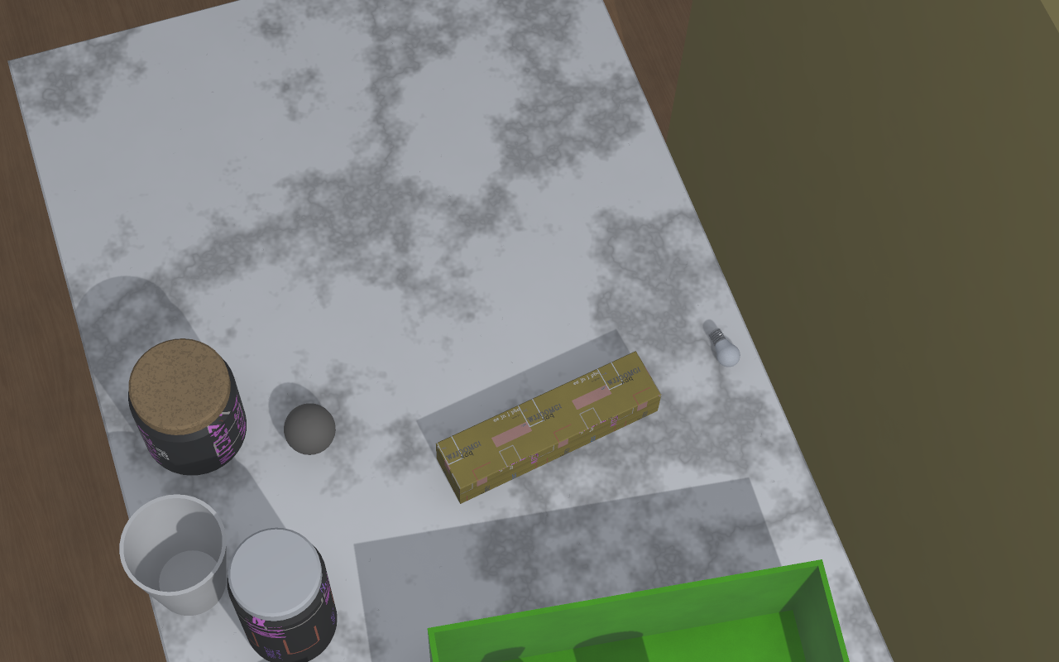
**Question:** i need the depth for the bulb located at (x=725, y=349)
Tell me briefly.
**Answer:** 1.51 m or so.

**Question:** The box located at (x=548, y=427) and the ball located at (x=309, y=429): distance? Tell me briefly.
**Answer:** Close to 0.20 m.

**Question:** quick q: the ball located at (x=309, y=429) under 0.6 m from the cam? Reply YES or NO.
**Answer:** NO.

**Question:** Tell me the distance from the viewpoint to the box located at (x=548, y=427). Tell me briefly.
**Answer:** Maybe 1.45 m.

